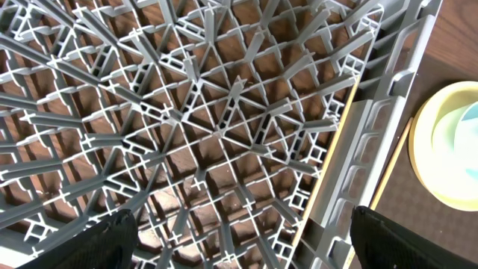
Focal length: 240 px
[request] What forward advance puts the fingertips level with the thin yellowish stick at (326,164)?
[reply] 198 millimetres.
[request] What lateral offset separates the thin yellowish stick at (326,164) from the gripper's fingertips?
[reply] Right: 113 millimetres.
